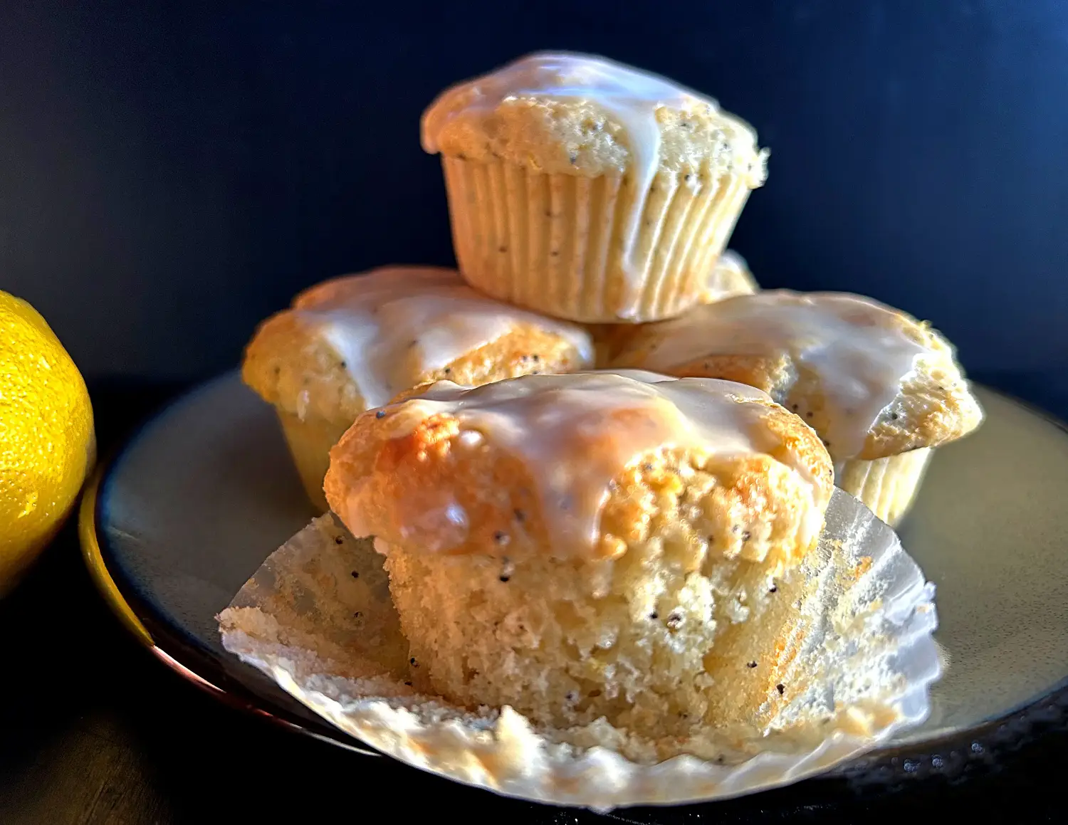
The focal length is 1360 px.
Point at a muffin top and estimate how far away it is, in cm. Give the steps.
Pixel: (581, 470)
Opposite edges: (333, 465), (829, 470)
Span in the image = sqrt((829 - 333)^2 + (470 - 465)^2) = 496 px
Actual span: about 7.2 cm
Distance from the camera = focal length * actual span / span in the image = 1360 * 7.2 / 496 = 19.7 cm
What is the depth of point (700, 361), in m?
0.272
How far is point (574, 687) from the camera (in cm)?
20.1
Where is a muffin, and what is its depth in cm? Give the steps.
Pixel: (591, 542)
Opposite edges: (330, 500), (804, 585)
Span in the image = sqrt((804 - 330)^2 + (585 - 500)^2) = 482 px
Actual span: about 7.1 cm
Distance from the camera = focal length * actual span / span in the image = 1360 * 7.1 / 482 = 20.0 cm
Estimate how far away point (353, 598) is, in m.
0.230
